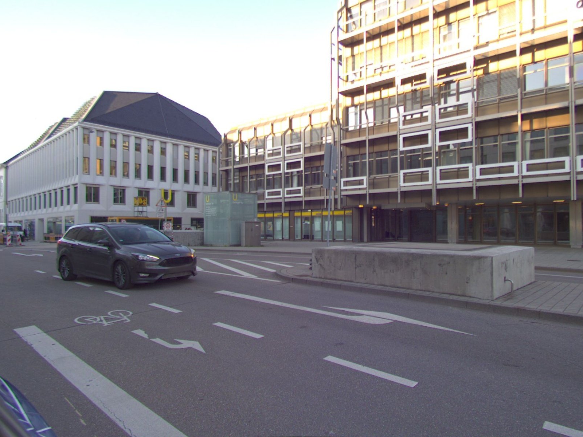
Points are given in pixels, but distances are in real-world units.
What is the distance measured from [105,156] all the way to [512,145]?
41.5m

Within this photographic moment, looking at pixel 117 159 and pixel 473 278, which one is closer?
pixel 473 278

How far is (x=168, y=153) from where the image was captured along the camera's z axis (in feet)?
160

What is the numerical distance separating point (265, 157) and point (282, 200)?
5.10m

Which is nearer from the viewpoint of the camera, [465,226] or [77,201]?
[465,226]

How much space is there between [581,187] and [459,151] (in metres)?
7.07

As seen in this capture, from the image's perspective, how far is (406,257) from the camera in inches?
269

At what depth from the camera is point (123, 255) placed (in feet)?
26.9

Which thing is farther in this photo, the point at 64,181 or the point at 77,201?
the point at 64,181

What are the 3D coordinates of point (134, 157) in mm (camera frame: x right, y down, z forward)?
(-19512, -7338, 45868)

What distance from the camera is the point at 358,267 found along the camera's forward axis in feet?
24.9

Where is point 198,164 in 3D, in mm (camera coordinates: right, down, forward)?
(-13267, -7478, 52365)

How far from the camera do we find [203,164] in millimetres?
52786

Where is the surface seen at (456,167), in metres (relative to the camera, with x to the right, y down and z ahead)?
(10.69, -3.21, 23.17)

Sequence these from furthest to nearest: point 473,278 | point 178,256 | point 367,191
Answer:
point 367,191 → point 178,256 → point 473,278

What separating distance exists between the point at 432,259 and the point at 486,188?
19.4 m

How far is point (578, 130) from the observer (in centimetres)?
2162

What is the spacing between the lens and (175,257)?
863 centimetres

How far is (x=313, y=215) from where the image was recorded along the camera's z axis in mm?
35011

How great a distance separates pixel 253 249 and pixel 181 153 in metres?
29.6

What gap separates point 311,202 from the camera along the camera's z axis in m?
35.0

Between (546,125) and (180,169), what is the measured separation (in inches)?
1649

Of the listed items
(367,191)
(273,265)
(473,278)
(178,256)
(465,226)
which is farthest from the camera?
(465,226)
